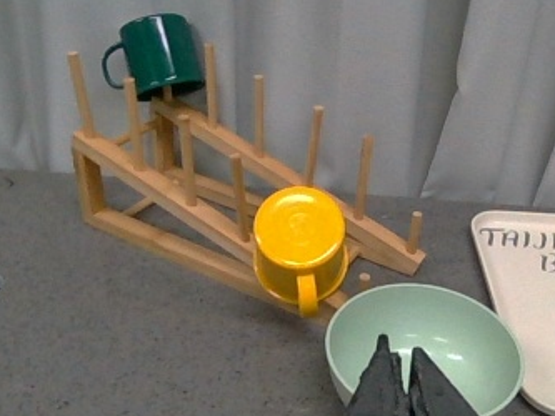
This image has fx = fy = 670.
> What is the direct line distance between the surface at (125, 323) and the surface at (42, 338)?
6.4 centimeters
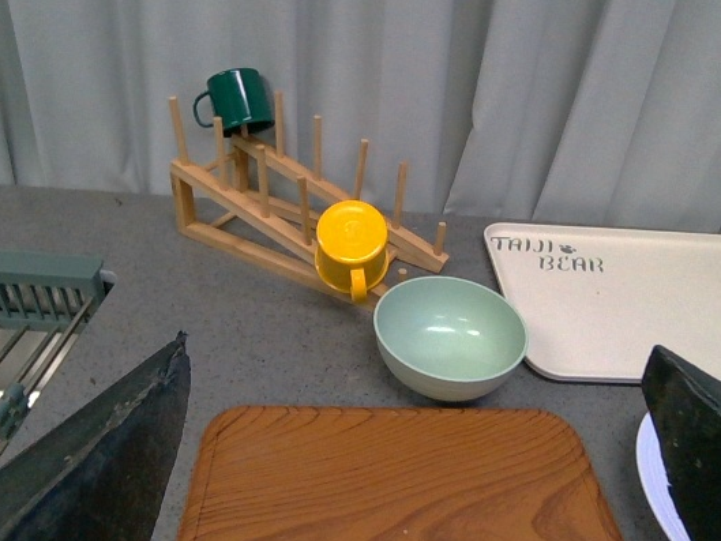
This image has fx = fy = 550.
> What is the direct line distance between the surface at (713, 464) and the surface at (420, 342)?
44.9 centimeters
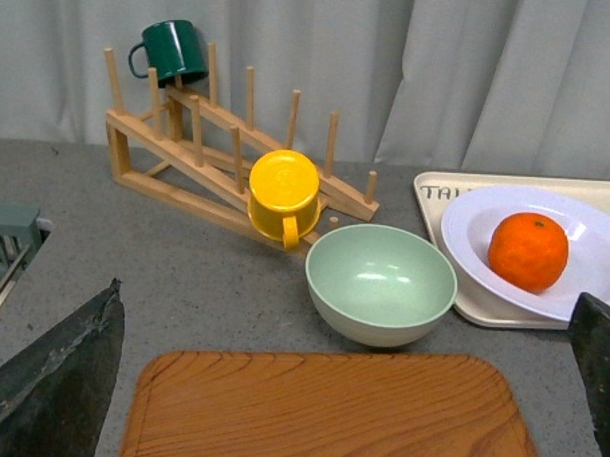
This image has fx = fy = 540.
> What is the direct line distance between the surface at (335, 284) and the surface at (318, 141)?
28.1 centimeters
